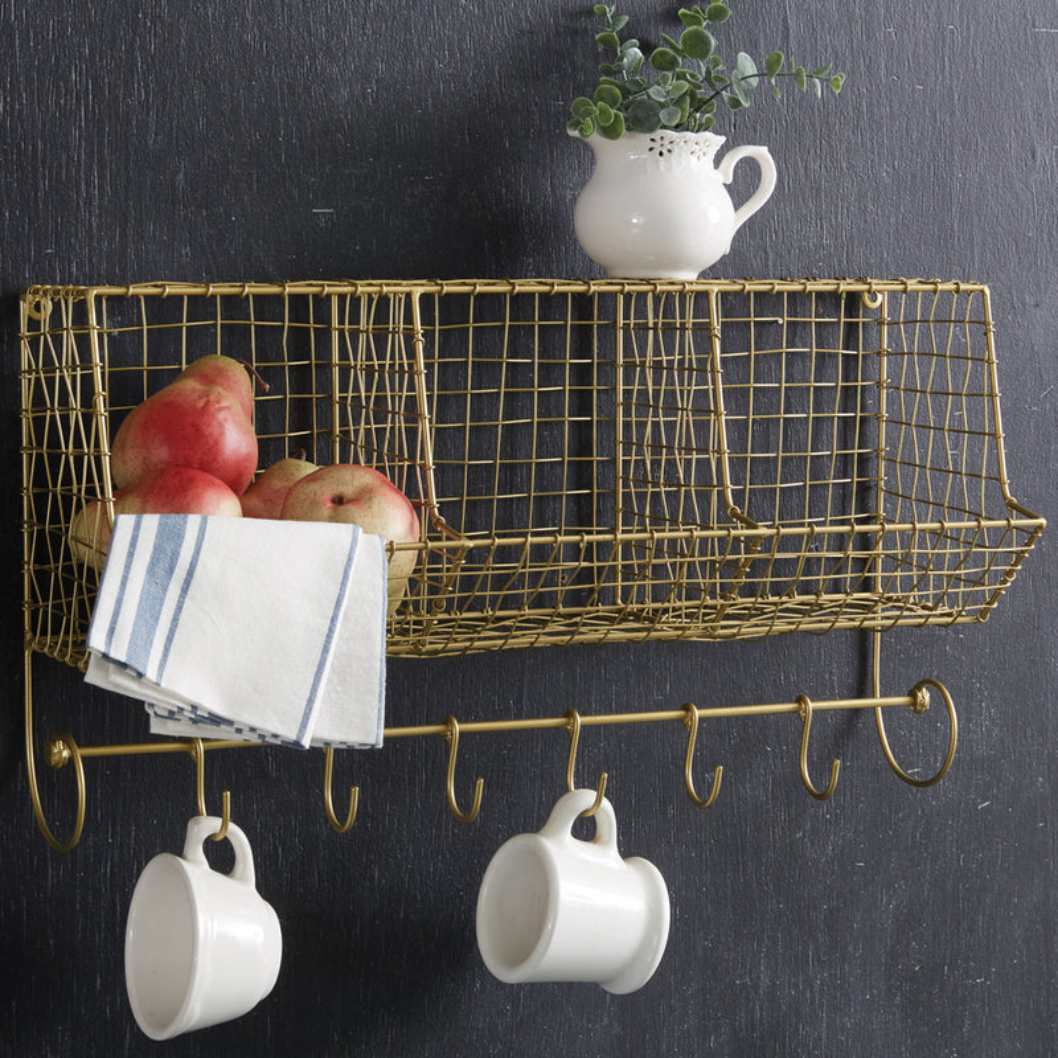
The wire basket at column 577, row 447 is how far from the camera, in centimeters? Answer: 127.2 cm.
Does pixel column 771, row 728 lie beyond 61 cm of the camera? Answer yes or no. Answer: Yes.
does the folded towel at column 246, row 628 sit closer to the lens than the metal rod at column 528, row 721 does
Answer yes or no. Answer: Yes.
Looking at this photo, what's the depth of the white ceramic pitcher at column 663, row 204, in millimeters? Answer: 1162 mm.
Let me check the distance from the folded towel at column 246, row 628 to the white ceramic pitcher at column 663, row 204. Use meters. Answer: 0.345 m.
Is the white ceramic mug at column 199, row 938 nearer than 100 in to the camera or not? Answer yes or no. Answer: Yes.
